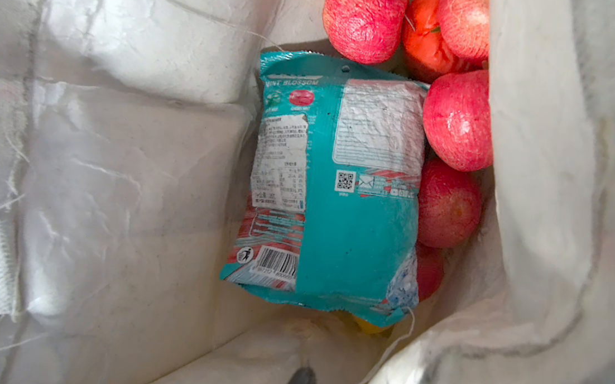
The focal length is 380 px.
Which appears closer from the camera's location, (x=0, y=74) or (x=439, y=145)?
(x=0, y=74)

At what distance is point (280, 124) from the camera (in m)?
0.257

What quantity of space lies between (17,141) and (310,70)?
154 millimetres

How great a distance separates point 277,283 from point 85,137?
0.410ft

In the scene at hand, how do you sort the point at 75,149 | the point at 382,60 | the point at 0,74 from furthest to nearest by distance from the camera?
the point at 382,60 → the point at 75,149 → the point at 0,74

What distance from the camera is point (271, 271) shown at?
25.0cm

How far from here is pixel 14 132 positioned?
0.597 ft

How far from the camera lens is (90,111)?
201mm

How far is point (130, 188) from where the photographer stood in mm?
225

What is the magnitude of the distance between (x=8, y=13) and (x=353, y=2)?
15.7 cm

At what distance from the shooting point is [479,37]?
0.655 feet

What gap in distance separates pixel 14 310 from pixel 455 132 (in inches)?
8.96

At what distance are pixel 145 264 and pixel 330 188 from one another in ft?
0.373

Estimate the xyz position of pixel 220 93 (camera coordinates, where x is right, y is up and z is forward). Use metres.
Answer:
(-0.052, 0.058, 0.250)

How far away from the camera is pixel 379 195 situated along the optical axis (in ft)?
0.731

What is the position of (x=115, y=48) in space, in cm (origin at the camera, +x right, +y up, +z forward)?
(-8.7, 6.4, 19.5)

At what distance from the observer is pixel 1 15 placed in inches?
6.50

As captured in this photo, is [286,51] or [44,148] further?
[286,51]

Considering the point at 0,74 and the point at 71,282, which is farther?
the point at 71,282

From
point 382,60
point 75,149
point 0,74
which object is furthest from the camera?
point 382,60

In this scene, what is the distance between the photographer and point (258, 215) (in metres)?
0.270

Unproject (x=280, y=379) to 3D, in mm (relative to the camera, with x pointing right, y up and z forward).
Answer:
(-14, -111, 252)

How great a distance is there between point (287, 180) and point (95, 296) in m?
0.115
